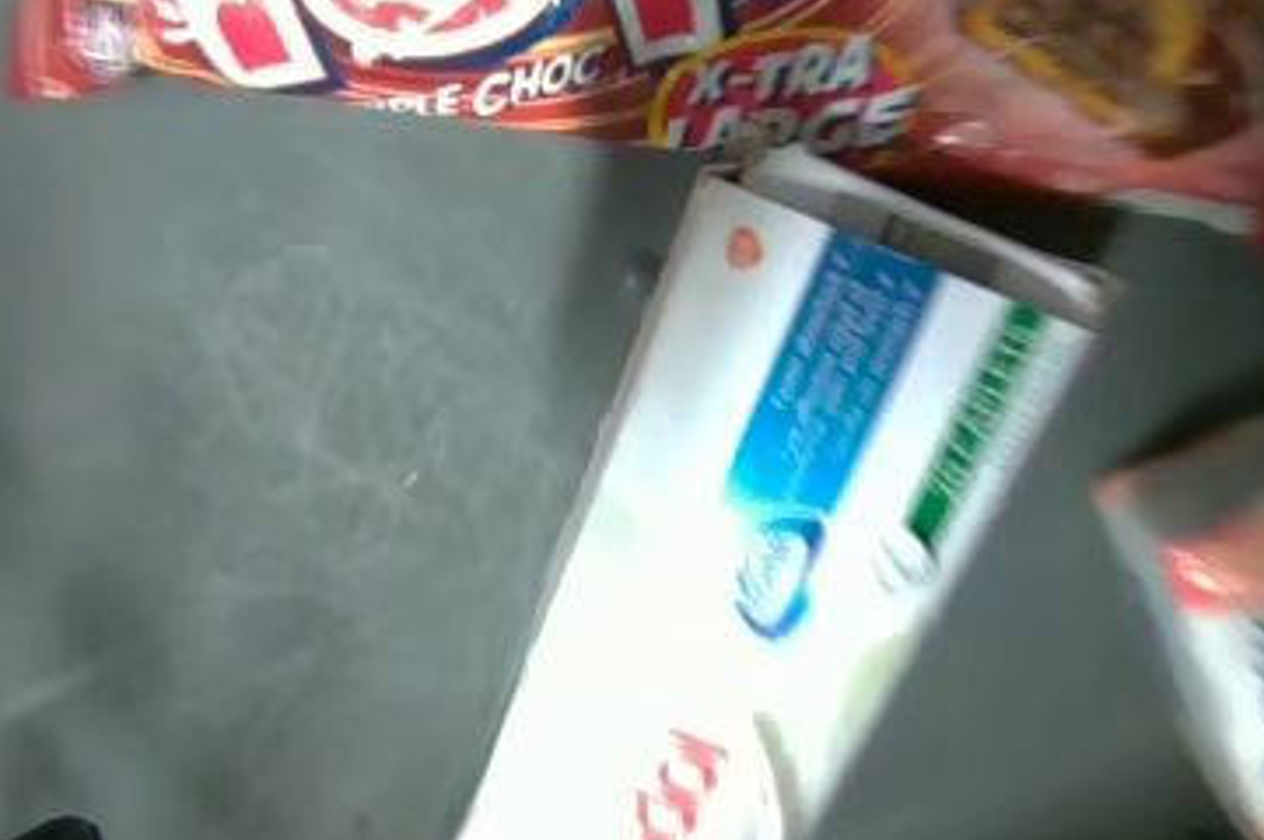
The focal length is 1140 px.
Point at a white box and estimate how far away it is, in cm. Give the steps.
Pixel: (842, 383)
Opposite edges: (569, 539), (897, 671)
Size in pixels = sqrt((897 - 569)^2 + (671 - 539)^2) = 354 px
True size ≈ 4.6 cm
Distance = focal length * true size / size in pixels = 1140 * 4.6 / 354 = 14.8 cm
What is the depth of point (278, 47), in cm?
13.5
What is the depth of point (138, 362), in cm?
16.7
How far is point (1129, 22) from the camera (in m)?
0.13
